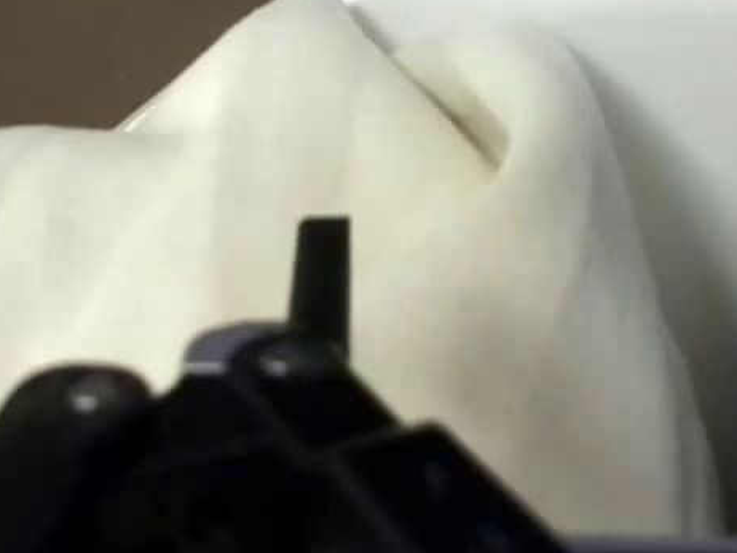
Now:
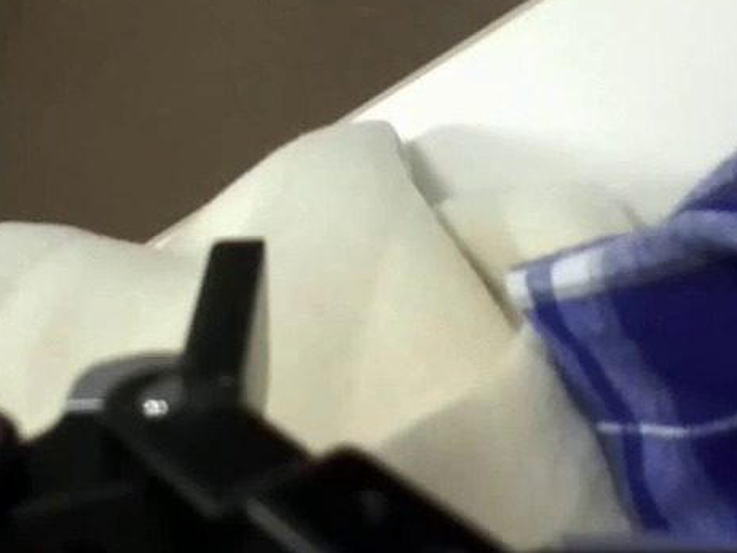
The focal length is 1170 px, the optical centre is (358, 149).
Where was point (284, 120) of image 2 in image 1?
[178, 15]
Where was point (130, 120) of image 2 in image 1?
[20, 35]
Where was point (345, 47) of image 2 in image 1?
out of view
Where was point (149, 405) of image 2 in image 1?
on the gripper
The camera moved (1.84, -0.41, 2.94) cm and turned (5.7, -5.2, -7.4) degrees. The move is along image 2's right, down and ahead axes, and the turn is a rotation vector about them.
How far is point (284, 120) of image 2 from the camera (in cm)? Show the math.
Same point in image 1: (178, 15)
Lens distortion: small
Corrected for the turn = (178, 15) rotated by (-5.7, 5.2, 7.4) degrees = (297, 118)
Shift in x = 297 − 284 = 13 px
Pixels from centre = 297 − 358 = -61 px
Depth = (focal length × move right − pixels from centre × move ahead) / shift = (1170 × 1.84 − (-61) × 2.94) / 13 = (2152.8 − (-179.34)) / 13 = 2332.14 / 13 = 179.4 cm
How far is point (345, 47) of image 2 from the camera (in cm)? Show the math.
Same point in image 1: out of view, so can't triangulate
Depth by eye ≈ 168.6 cm
